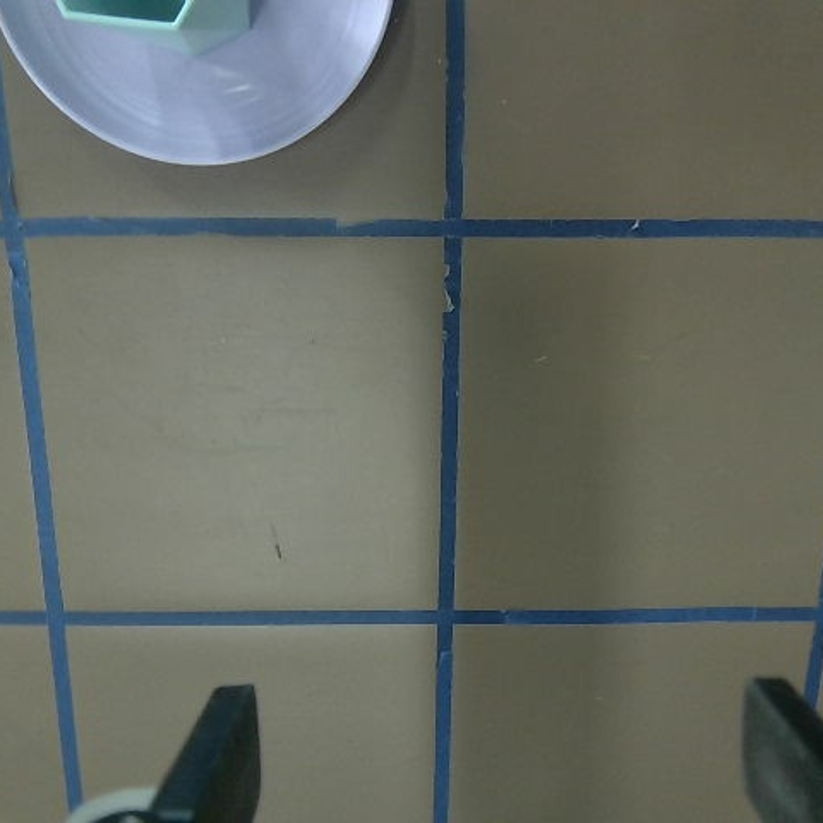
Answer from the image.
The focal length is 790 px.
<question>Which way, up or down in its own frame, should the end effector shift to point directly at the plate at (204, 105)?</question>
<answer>up</answer>
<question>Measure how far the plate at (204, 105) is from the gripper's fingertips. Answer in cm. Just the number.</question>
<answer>36.1</answer>
